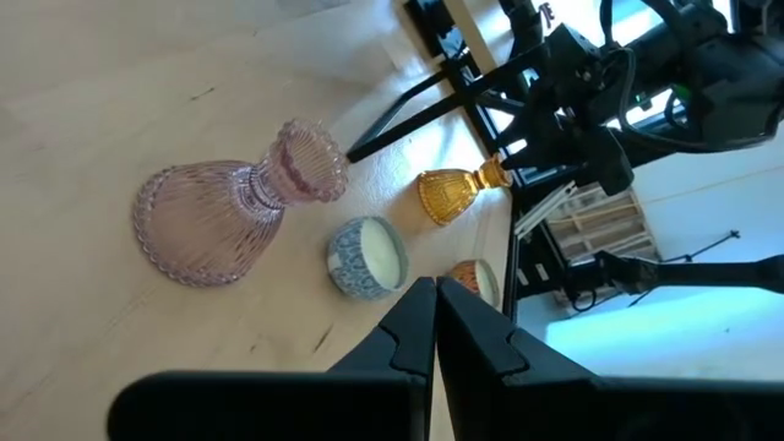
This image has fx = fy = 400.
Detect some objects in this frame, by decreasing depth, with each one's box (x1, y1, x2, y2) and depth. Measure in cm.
wooden pallet: [548, 184, 660, 309], 287.7 cm
amber glass vase: [418, 154, 512, 225], 44.4 cm
pink glass vase: [134, 120, 348, 287], 19.1 cm

